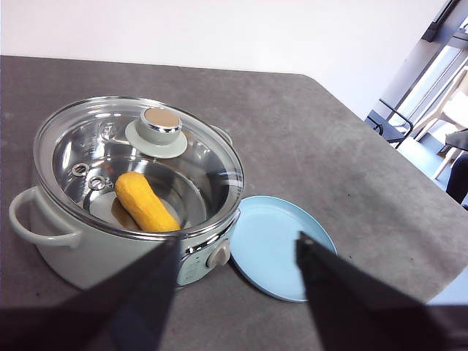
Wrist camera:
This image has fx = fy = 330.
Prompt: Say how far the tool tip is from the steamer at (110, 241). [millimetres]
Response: 218 millimetres

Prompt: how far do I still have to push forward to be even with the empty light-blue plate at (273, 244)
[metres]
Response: 0.354 metres

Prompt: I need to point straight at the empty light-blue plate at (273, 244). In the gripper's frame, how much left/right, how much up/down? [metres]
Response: Right: 0.056 metres, then down: 0.224 metres

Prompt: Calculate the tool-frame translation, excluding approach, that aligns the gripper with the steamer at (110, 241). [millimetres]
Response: Left: 120 millimetres, then down: 95 millimetres

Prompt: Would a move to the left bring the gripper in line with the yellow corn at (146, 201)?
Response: Yes

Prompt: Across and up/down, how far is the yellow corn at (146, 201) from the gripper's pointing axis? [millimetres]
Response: Left: 114 millimetres, then down: 101 millimetres

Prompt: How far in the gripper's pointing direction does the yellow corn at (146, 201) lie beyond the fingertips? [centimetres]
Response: 25.6 centimetres

